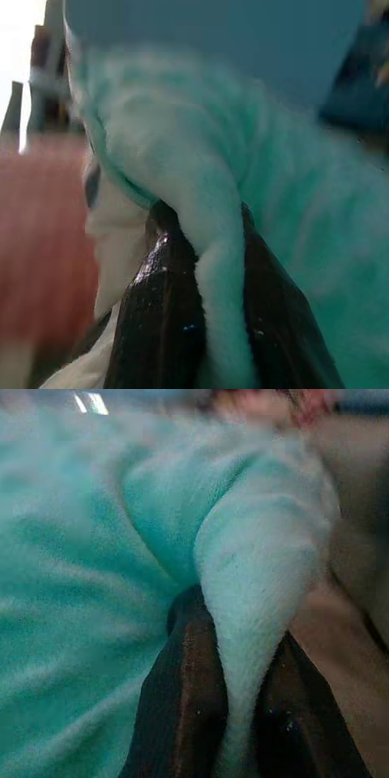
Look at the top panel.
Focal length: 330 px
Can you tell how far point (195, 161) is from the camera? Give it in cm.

roughly 7.4 cm

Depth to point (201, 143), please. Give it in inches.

roughly 3.3 in

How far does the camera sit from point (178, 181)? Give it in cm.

roughly 7.1 cm

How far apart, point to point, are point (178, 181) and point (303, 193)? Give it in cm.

roughly 6.4 cm

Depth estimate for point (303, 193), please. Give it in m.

roughly 0.119 m

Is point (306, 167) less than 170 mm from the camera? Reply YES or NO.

YES

